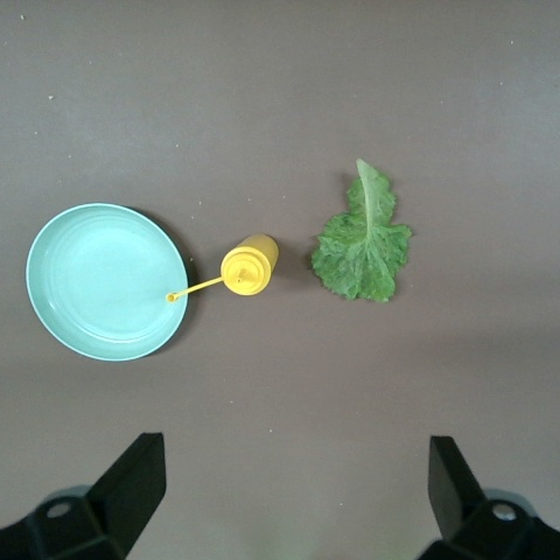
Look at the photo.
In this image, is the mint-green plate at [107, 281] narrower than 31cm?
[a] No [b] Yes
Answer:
[b]
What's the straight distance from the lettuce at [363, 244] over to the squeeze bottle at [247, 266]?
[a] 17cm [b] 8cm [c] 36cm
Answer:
[a]
